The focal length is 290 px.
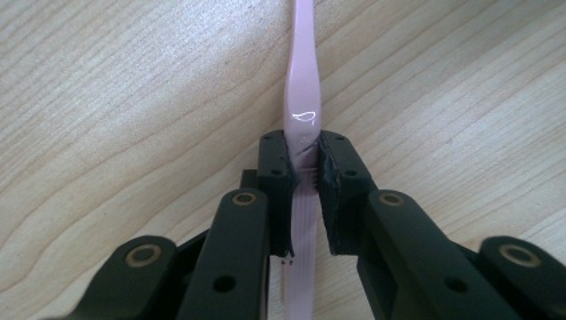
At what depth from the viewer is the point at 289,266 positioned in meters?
0.110

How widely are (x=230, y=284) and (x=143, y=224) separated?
0.087m

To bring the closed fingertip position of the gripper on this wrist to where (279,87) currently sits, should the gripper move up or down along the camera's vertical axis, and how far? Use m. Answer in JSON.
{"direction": "up", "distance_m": 0.030}

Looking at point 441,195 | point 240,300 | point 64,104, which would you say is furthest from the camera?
point 441,195

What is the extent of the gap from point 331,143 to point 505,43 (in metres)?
0.086

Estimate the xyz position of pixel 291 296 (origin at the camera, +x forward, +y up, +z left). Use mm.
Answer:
(116, -55, -3)

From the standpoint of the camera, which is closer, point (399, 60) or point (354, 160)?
point (354, 160)

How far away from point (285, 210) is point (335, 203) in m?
0.014

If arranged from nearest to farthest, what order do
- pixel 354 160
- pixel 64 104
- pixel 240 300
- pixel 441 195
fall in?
pixel 240 300, pixel 354 160, pixel 64 104, pixel 441 195

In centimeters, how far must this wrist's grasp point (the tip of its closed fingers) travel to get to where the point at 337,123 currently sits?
2.2

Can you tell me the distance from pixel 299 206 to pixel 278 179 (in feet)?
0.091

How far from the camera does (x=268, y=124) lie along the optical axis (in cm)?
11.5

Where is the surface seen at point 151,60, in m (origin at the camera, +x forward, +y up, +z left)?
(0.104, 0.036, 0.048)

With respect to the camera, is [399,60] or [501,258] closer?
[501,258]

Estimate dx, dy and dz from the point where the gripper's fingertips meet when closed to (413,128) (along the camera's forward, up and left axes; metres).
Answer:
(0.010, 0.015, -0.045)

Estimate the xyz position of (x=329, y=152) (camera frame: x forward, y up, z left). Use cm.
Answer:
(9.0, 0.2, -1.4)

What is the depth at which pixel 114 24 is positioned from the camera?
0.328ft

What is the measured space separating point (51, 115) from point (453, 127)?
0.524ft

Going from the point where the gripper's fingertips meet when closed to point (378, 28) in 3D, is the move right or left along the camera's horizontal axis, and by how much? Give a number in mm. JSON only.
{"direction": "right", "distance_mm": 26}

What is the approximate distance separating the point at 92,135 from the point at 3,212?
0.051 meters

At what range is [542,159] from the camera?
0.131 m

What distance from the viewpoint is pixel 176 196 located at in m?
0.121

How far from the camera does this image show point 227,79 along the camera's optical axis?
10.9cm

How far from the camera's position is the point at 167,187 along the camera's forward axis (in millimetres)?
120

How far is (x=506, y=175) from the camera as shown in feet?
0.433

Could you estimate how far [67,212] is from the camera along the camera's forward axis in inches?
4.69

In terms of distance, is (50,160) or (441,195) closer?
(50,160)
